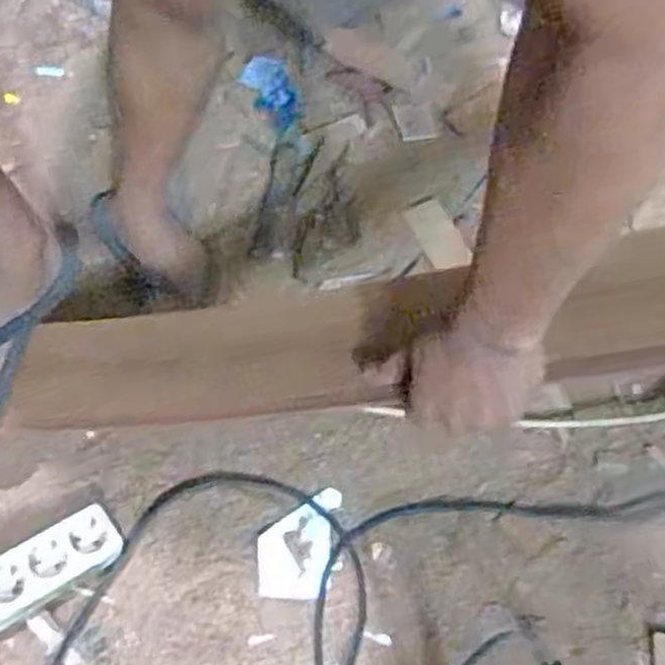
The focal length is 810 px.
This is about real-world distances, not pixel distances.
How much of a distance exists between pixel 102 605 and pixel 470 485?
40.5cm

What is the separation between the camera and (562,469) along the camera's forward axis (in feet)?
2.94

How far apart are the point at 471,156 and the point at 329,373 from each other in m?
0.38

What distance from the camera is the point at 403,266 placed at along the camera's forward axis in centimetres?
101.8

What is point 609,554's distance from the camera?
0.85 metres

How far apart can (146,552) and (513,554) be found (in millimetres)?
380

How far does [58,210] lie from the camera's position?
41.83 inches

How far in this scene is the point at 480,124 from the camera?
1.14 metres

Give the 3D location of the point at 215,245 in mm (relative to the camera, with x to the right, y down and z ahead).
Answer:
(-147, -110, 1004)

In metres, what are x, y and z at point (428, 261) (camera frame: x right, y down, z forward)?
(0.119, -0.089, 1.013)

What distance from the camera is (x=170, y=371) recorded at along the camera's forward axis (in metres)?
0.92

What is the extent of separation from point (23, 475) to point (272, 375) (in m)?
0.29

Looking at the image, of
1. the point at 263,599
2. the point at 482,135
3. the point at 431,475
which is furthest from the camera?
the point at 482,135

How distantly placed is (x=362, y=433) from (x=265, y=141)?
1.400 ft

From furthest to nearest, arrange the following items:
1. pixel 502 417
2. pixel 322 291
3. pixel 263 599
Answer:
pixel 322 291, pixel 263 599, pixel 502 417

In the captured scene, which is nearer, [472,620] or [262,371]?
[472,620]

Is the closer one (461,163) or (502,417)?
(502,417)

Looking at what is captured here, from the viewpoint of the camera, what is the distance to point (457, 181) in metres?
1.07

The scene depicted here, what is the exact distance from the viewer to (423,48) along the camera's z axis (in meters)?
1.20

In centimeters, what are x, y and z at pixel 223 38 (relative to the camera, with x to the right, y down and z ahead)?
(-15.5, -41.8, 113.1)

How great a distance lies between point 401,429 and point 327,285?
0.20 m

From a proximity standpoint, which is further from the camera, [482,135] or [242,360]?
[482,135]

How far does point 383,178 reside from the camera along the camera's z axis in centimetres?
108.1
